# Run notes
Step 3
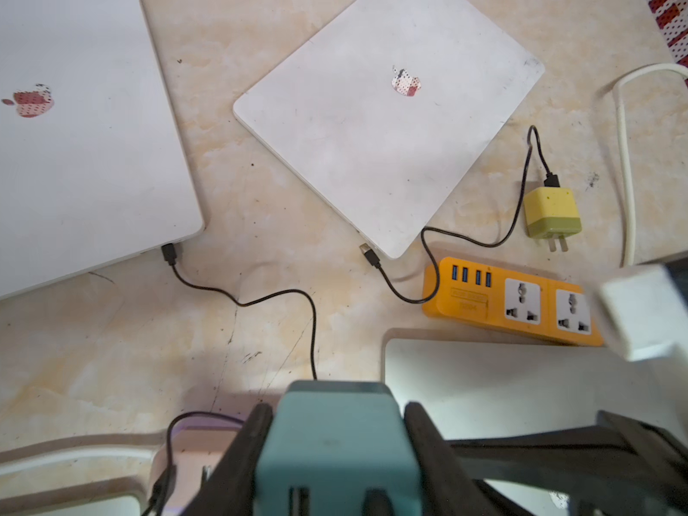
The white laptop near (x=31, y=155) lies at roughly 232 mm from the camera.
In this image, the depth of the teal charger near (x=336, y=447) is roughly 73 mm.
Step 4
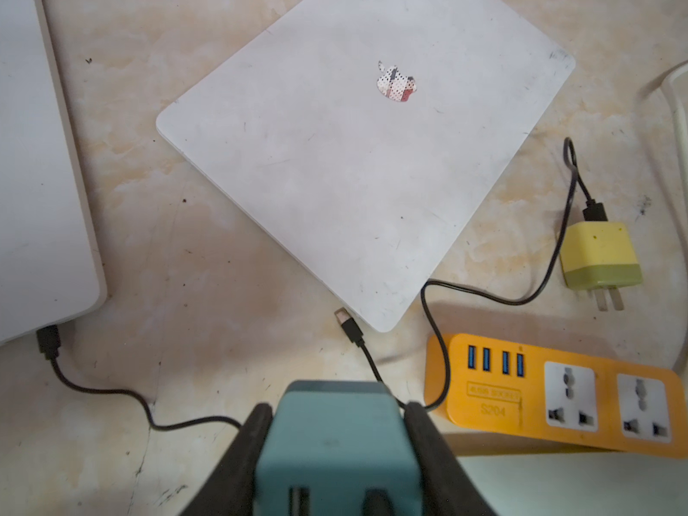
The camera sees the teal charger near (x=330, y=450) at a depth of 71 mm.
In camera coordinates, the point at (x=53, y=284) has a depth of 161 mm.
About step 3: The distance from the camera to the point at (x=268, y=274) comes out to 256 mm.
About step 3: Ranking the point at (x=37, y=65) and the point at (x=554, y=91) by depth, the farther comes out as the point at (x=554, y=91).
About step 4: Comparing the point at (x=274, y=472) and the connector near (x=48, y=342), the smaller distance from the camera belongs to the point at (x=274, y=472).
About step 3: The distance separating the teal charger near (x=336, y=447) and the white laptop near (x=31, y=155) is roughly 329 mm.
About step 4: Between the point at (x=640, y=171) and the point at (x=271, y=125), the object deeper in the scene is the point at (x=640, y=171).
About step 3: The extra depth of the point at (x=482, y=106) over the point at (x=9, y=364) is 106 mm.
